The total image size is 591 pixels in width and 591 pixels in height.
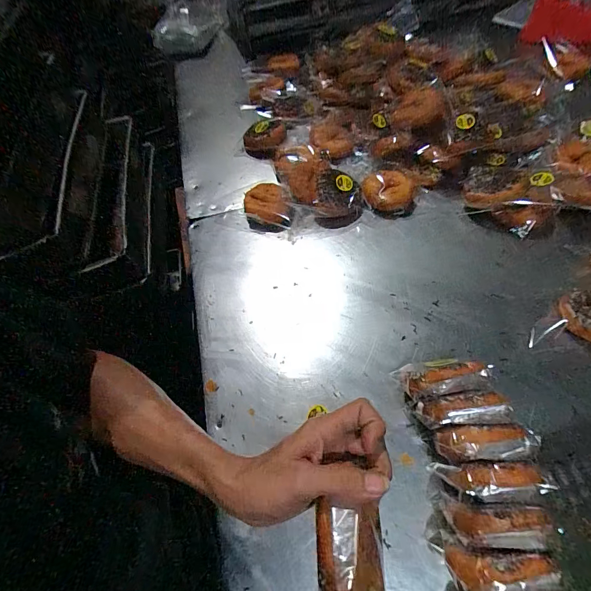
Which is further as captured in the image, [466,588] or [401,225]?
[401,225]

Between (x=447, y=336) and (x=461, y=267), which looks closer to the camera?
(x=447, y=336)

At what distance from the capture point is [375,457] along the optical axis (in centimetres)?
26.1

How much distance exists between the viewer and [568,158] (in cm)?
65.8

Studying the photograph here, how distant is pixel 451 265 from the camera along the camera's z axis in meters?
0.596

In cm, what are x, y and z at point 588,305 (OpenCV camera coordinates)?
(42.5, 1.5, 50.6)

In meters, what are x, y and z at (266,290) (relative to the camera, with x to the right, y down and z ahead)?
(-0.049, -0.008, 0.602)

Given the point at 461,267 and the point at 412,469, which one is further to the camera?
the point at 461,267

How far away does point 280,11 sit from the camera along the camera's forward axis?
848mm

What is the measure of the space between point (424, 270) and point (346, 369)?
22.7cm

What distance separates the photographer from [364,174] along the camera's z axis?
722 millimetres

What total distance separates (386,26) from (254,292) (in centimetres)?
67.7

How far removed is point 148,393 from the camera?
1.105 ft

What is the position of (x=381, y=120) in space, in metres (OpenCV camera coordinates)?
(0.187, -0.379, 0.758)

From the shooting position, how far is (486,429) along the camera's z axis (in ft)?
1.244

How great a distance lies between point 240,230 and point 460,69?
2.045 ft

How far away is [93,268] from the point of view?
20.84 inches

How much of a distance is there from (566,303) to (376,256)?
0.954ft

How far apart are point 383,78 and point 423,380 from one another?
698 millimetres

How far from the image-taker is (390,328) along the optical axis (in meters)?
0.543

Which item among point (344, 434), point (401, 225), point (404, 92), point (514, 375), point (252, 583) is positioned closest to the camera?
point (344, 434)

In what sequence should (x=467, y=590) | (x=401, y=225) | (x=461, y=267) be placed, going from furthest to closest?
1. (x=401, y=225)
2. (x=461, y=267)
3. (x=467, y=590)

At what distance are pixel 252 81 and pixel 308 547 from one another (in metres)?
1.130
